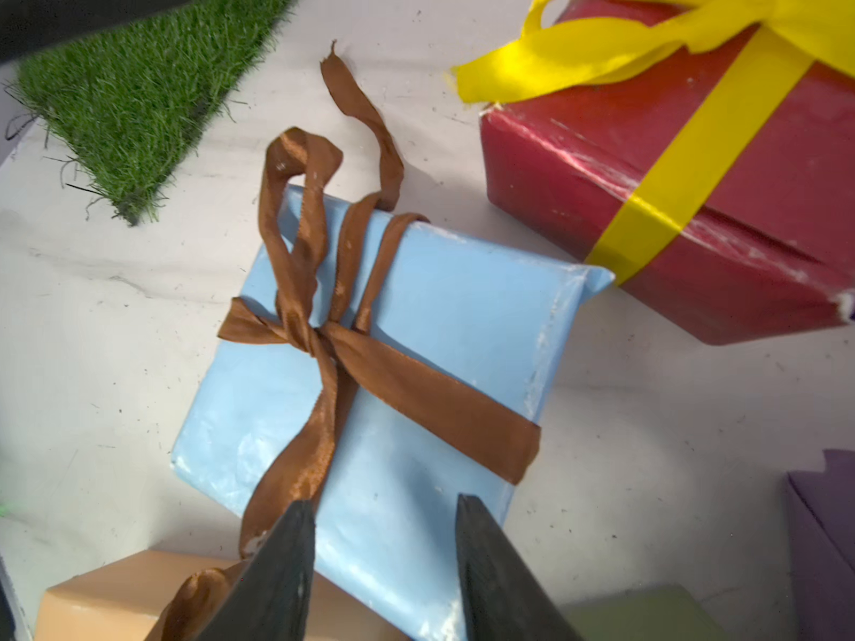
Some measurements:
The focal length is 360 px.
> To bring the yellow ribbon near <595, 49> within the gripper's grasp, should the gripper travel toward the camera image's right side?
Yes.
> If the image is revealed gradually from the bottom up, which of the yellow ribbon near <595, 49> or the brown ribbon bow near <491, 435> appears last?
The yellow ribbon.
> Poking the yellow ribbon near <595, 49> so it moves away from the image's vertical centre line: right or left side?
Left.
> If a marble started at the dark red box near <783, 257> and rolled straight toward the left edge of the photo, would it cross the photo's centre line?
Yes.
